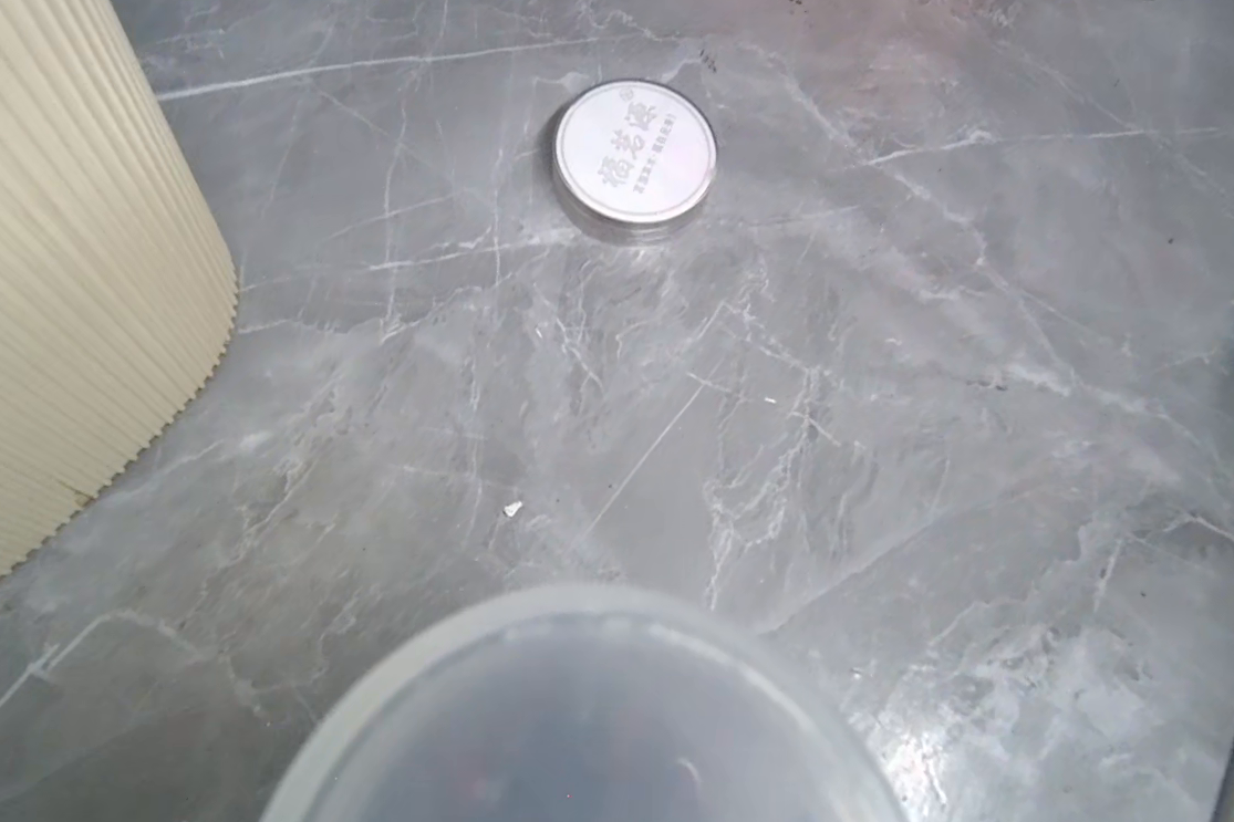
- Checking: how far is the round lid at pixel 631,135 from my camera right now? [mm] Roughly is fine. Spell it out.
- two hundred ninety-five millimetres
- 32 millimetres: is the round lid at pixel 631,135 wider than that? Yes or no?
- yes
